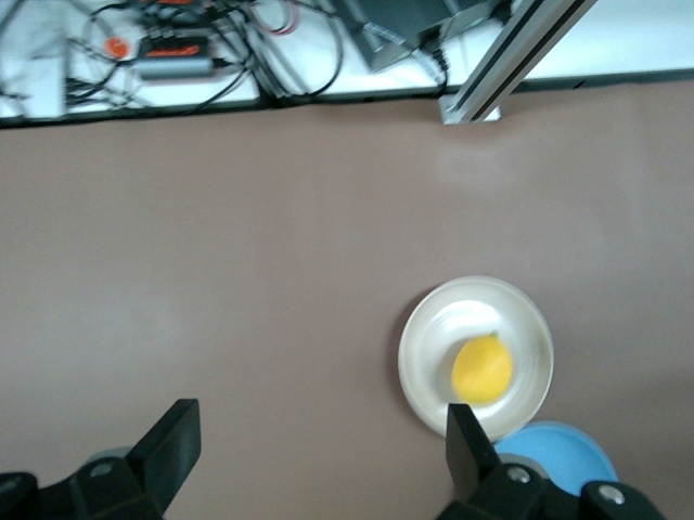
**Is the lemon at (483, 369) located at the right of the gripper, in this picture? (yes/no)**
Yes.

**Question for the scene: gripper goes 16 cm ahead in its facing direction — is the lemon at (483, 369) still beyond it? (yes/no)**
Yes.

